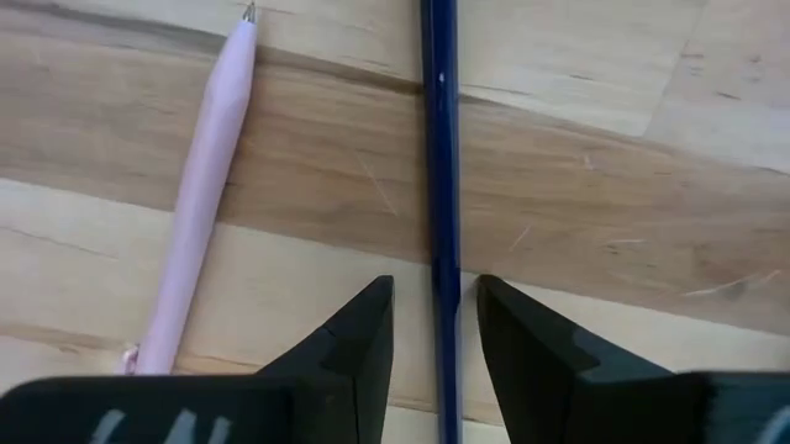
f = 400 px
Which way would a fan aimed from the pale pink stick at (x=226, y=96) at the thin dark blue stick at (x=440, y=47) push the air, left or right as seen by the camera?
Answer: right
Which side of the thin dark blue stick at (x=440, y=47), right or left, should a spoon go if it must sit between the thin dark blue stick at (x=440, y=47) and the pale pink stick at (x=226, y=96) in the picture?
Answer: left
